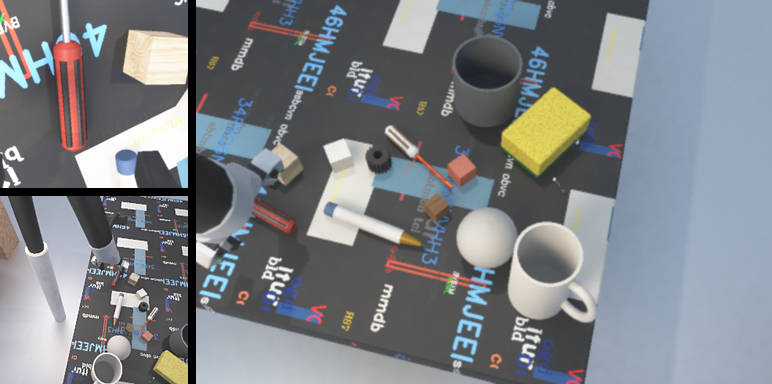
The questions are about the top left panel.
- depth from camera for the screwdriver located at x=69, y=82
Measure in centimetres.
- 17.8 cm
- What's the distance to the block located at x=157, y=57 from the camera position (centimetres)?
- 18.1 cm
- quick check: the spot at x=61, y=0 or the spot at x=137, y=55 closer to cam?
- the spot at x=61, y=0
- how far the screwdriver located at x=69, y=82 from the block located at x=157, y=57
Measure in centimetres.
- 5.5 cm
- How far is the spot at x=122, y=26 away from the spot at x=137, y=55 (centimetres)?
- 2.3 cm
